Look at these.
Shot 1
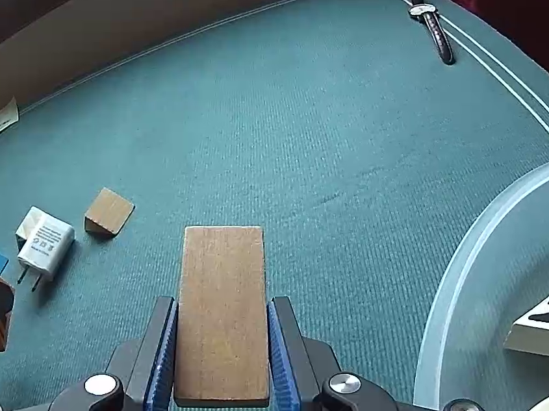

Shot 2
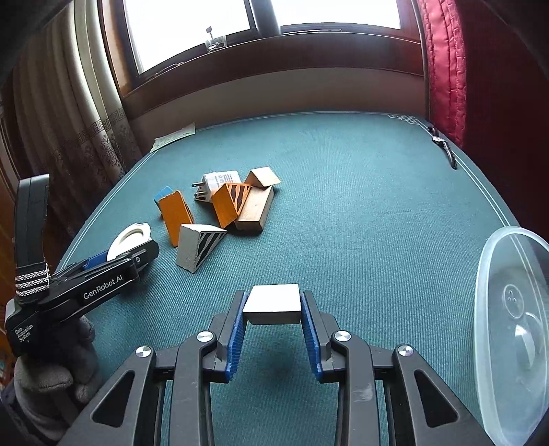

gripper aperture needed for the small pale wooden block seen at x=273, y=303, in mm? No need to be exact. approximately 30 millimetres
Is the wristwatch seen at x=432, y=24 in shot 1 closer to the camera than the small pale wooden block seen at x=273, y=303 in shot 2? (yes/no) no
